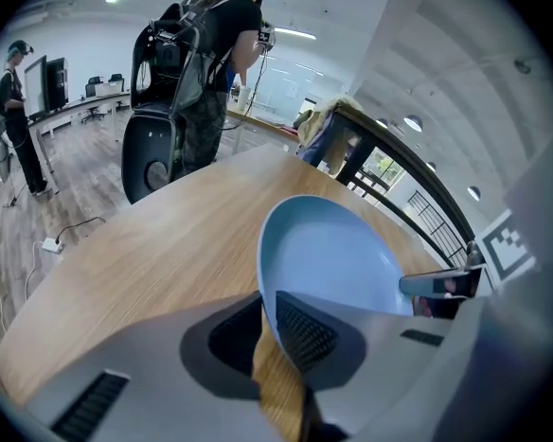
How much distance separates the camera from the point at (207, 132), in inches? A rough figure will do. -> Estimated at 23 in.
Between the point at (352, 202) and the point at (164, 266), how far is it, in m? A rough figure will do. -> About 0.48 m apart.
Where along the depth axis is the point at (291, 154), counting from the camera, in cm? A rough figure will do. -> It's about 50 cm away.
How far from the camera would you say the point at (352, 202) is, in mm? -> About 423 mm from the camera.
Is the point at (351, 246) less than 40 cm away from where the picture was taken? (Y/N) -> Y.
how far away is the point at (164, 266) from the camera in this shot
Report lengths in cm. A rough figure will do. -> About 11 cm from the camera.
